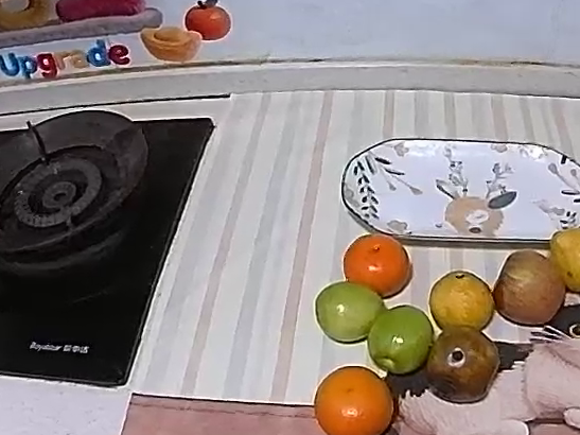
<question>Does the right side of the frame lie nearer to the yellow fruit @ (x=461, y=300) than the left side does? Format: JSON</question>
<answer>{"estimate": "yes"}</answer>
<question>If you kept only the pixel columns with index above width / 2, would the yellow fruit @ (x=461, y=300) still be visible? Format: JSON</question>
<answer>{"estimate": "yes"}</answer>
